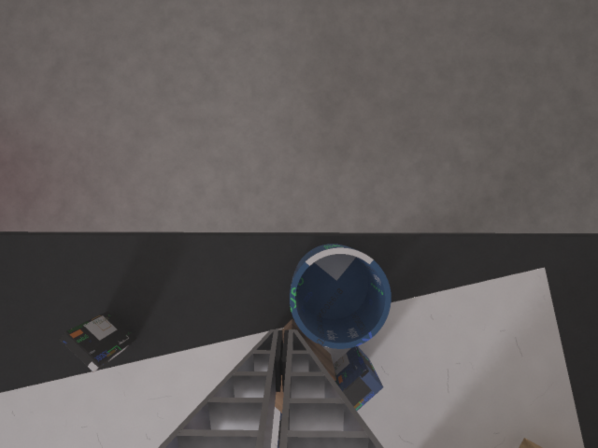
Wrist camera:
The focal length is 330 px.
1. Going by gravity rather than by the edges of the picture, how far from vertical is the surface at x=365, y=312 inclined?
approx. 2°
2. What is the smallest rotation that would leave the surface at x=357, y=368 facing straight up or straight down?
approx. 90°
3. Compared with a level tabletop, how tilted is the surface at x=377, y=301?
approx. 89°
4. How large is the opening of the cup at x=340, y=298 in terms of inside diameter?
approx. 6.4 cm
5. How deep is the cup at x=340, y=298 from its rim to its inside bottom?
approx. 5.1 cm
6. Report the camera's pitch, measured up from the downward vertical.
approx. 1°
